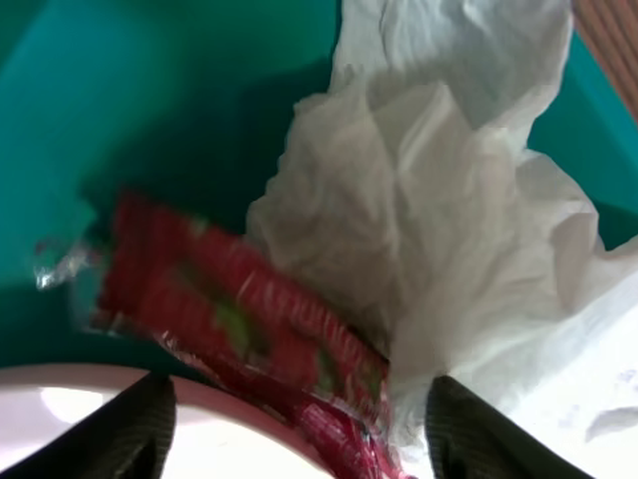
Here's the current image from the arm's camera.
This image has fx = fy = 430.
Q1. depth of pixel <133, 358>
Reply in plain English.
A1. Pixel <133, 358> sits about 117 mm away.

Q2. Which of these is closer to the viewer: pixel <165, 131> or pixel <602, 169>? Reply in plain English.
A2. Pixel <165, 131> is closer to the camera.

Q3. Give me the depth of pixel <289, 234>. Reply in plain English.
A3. Estimated at 101 mm.

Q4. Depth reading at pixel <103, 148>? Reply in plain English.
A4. Its depth is about 95 mm.

